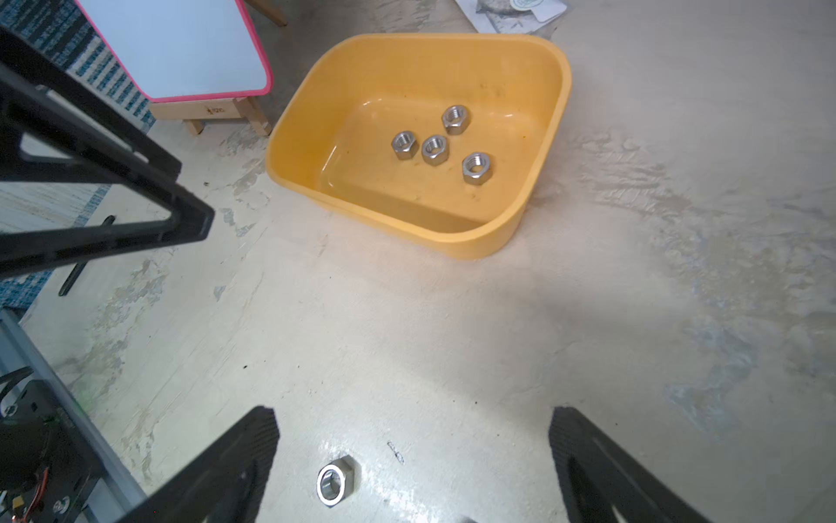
### In the gripper's frame, what is the left/right and up/down move toward the storage box near (474, 240)?
Options: right: 36 mm, up: 16 mm | left: 36 mm, up: 16 mm
right: 36 mm, up: 16 mm

### Looking at this photo, what's the depth of the storage box near (474, 240)?
Options: 91 mm | 128 mm | 182 mm
182 mm

